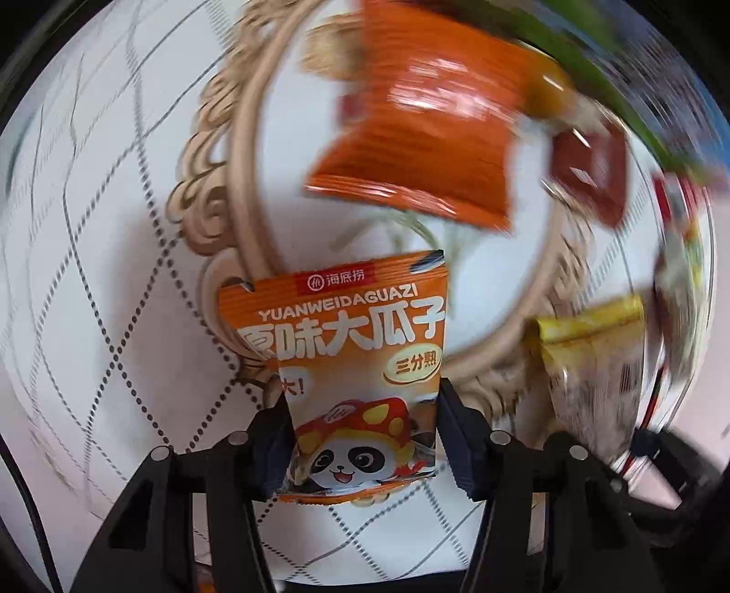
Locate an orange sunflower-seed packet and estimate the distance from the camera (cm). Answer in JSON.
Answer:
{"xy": [351, 347], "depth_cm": 8.7}

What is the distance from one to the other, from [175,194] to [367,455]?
122mm

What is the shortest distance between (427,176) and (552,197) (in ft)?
0.20

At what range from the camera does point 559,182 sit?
0.317ft

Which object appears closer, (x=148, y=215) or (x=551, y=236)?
(x=148, y=215)

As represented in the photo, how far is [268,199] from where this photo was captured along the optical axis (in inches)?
3.31

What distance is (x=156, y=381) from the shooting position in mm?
87

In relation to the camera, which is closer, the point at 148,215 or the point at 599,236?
the point at 148,215

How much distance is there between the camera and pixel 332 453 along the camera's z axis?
0.09 meters

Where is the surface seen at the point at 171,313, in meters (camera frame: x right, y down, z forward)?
(-0.073, 0.001, 0.085)

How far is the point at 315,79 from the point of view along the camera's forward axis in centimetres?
7.8

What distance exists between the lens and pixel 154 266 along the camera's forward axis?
0.08 metres

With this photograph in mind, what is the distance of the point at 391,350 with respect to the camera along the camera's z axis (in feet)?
0.29

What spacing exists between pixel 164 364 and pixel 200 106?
0.10 meters

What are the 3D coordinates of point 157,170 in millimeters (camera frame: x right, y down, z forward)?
(-82, -55, 75)

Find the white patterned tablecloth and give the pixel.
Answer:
[114, 228]

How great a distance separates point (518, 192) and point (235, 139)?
11.2cm

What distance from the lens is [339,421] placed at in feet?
0.30
